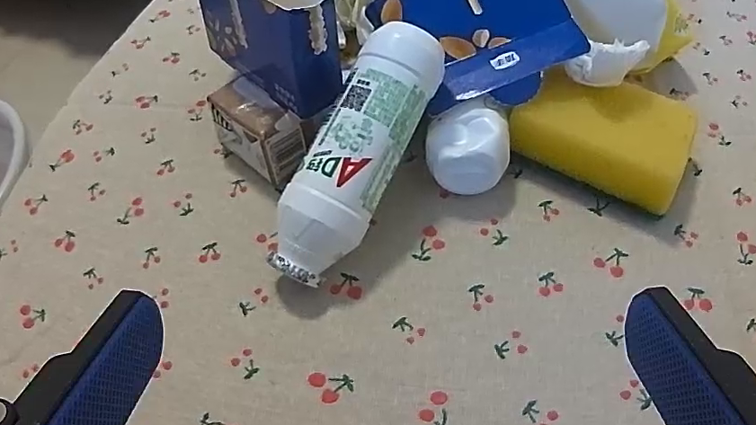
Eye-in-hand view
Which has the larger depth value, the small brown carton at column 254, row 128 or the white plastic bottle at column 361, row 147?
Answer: the small brown carton
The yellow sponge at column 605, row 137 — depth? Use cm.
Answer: 24.1 centimetres
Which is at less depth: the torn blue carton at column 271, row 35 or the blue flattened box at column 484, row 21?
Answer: the torn blue carton
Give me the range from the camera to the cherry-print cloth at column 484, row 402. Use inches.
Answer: 7.3 inches
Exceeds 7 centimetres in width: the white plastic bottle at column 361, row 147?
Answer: no
